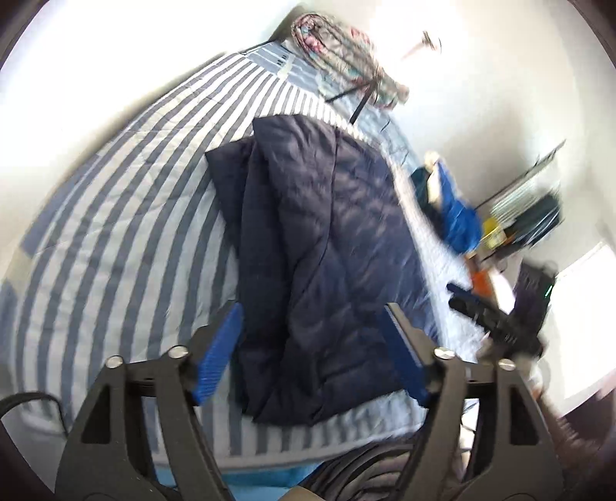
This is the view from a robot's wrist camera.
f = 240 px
Prompt: When you look at this picture and think about how far things are from the camera, which would you say is nearer, the spot at (349, 319) or the spot at (334, 369)?
Response: the spot at (334, 369)

Prompt: Check: the spot at (367, 321) nearer than 18 inches to camera?
Response: yes

Prompt: Taking depth into account, what's the distance between the spot at (349, 319) and the spot at (297, 401)?
Response: approximately 3.4 inches

Prompt: I need to know: is the spot at (135, 247) over 4.7 inches from the camera?
Response: yes

Prompt: Distance, the spot at (207, 309) to the spot at (135, 247)?
Response: approximately 3.1 inches

